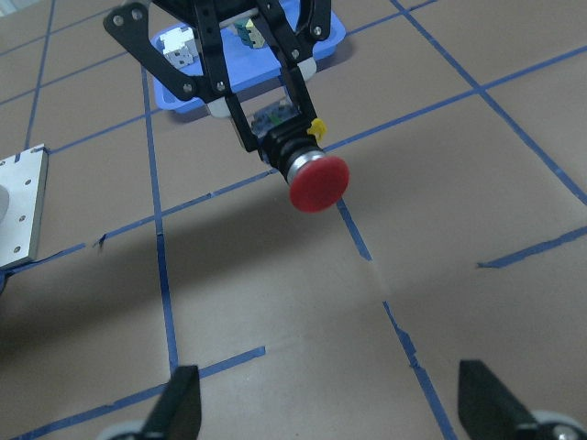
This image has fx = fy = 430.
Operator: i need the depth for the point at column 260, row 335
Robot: 0.458 m.
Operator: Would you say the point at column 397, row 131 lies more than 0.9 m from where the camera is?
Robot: No.
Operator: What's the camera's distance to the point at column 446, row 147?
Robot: 0.543 m.
